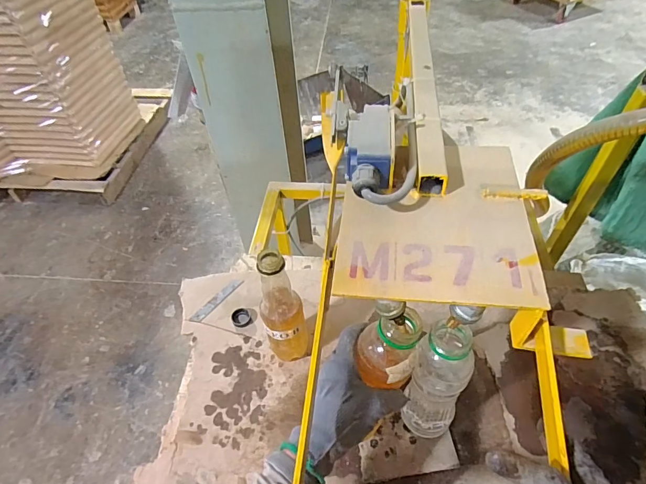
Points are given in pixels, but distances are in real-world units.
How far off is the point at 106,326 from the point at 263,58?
1.184 metres

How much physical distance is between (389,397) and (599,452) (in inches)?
12.16

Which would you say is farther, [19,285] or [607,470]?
[19,285]

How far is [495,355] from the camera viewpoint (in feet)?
1.855

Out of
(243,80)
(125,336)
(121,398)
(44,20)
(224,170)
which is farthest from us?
(44,20)

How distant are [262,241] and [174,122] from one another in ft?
6.461

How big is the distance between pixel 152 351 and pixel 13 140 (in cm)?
137.2

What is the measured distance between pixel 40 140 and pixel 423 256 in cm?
243.7

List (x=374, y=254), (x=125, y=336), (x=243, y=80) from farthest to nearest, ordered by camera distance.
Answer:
(x=125, y=336) > (x=243, y=80) > (x=374, y=254)

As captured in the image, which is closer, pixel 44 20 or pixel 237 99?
pixel 237 99

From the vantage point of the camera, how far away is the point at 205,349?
0.601m

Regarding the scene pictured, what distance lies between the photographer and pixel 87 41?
1.891 meters

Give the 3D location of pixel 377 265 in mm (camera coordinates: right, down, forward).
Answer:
(44, 19, 324)

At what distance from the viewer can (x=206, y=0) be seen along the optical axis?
0.813 metres

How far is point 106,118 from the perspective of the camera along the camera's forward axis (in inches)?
81.38

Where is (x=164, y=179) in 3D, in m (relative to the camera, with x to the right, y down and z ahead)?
(-0.838, -0.328, 2.117)

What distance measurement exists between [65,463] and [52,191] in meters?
1.331

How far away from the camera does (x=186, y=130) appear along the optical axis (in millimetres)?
2422

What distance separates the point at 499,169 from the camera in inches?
15.05

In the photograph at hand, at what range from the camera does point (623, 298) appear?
0.630m

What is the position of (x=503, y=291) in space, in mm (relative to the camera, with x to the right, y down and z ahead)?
(134, 37, 297)

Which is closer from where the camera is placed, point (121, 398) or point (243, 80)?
point (243, 80)

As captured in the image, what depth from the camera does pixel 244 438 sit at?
51.7cm
